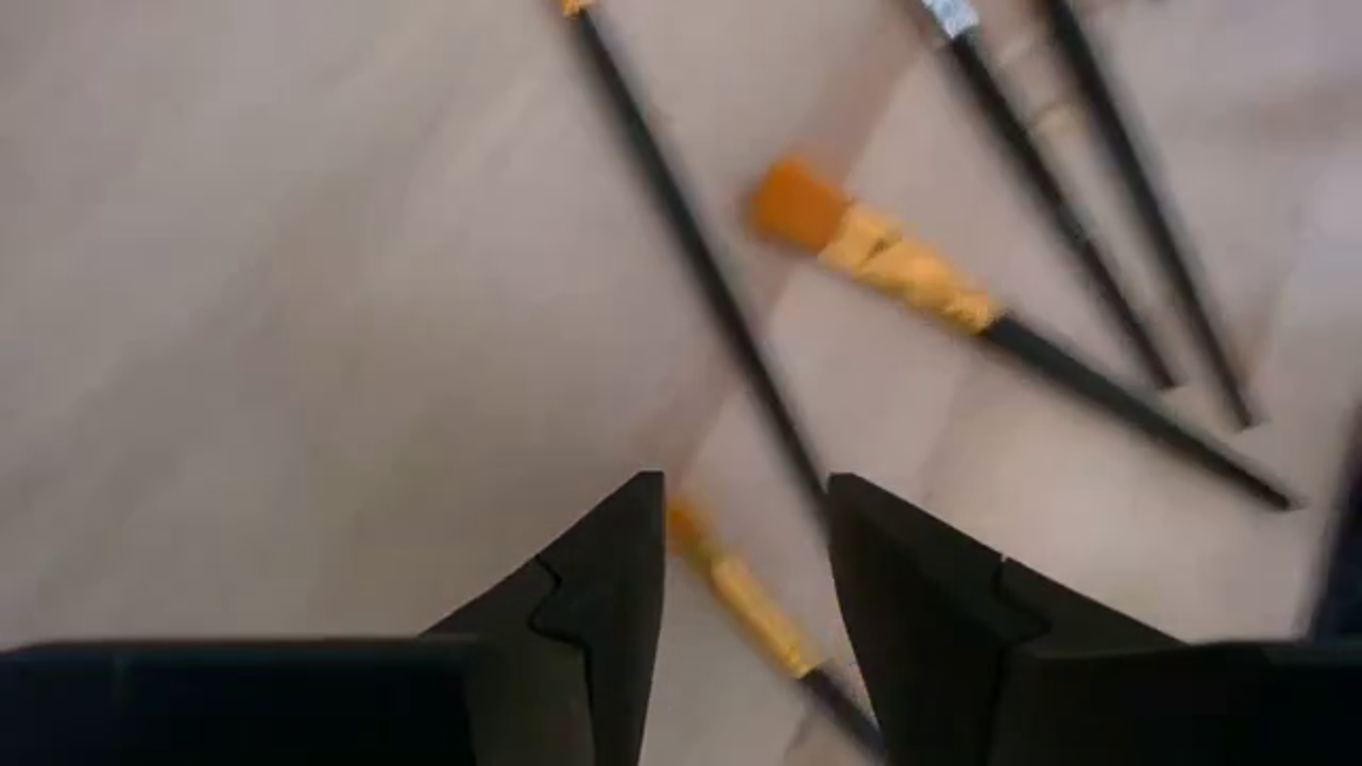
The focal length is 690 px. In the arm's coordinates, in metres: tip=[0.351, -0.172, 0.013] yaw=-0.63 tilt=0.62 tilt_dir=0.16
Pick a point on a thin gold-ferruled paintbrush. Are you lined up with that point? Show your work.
Thin gold-ferruled paintbrush: at (805, 213)
Going straight down, the gripper lands at: (701, 501)
Gap right in the image ≈ 0.018 m
Gap up in the image ≈ 0.052 m
Image right, in the arm's axes = (cos(yaw), sin(yaw)) = (cos(-0.63), sin(-0.63)) = (0.808, -0.589)
Image up, in the arm's axes = (-sin(yaw), cos(yaw)) = (0.589, 0.808)
Move = gap right × image right + gap up × image up = 0.018 × (0.808, -0.589) + 0.052 × (0.589, 0.808) = (0.045, 0.031) m
Goal = tip + move = (0.351, -0.172) + (0.045, 0.031) = (0.396, -0.141) m
Length of the move = √(0.045² + 0.031²) = 0.055 m
Lined up (within 0.02 m)? 0.055 ≥ 0.02, so no
